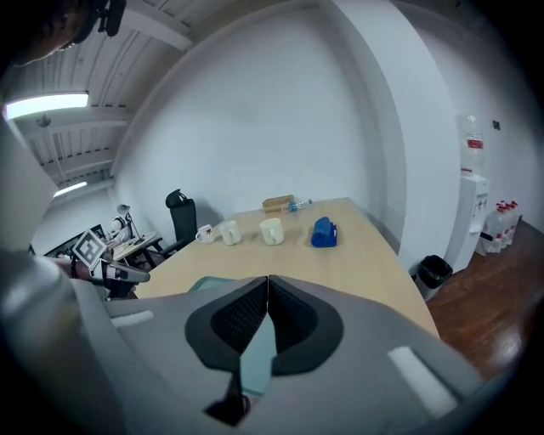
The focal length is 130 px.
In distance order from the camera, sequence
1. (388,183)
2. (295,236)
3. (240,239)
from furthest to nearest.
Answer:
(388,183)
(240,239)
(295,236)

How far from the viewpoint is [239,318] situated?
0.207ft

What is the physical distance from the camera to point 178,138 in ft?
3.655

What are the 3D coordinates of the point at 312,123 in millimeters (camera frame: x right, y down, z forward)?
(294, -639, 774)

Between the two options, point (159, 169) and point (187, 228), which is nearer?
point (187, 228)

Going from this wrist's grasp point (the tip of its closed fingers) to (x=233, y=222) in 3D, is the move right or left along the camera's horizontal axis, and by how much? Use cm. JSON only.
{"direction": "left", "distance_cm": 18.2}

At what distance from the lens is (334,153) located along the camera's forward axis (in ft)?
2.642

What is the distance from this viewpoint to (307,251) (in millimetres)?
421

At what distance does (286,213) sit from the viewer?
0.865 m

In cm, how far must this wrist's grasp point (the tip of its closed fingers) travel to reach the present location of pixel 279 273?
28.4

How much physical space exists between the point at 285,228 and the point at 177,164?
1.464 metres

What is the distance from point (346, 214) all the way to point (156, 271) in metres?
1.011

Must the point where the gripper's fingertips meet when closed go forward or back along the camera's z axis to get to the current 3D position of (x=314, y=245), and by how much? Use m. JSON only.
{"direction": "forward", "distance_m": 0.322}

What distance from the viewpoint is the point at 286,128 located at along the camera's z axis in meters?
0.836

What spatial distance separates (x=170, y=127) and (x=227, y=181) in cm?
103.9

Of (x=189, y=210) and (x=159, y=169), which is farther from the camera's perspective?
(x=159, y=169)

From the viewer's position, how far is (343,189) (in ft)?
2.847

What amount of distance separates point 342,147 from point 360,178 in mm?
264

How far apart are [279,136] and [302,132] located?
171 mm

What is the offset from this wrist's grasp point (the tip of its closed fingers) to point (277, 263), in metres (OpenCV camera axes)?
(0.029, 0.112, 0.298)

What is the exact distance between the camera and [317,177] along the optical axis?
90.2cm

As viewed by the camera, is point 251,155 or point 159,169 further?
point 159,169

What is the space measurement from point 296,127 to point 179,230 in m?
1.504

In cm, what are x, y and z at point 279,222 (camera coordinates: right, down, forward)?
(3.3, 3.3, 50.7)

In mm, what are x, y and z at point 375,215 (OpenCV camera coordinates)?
(820, 13, 843)

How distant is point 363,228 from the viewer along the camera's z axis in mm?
442

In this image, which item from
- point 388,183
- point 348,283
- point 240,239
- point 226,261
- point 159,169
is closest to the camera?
point 348,283
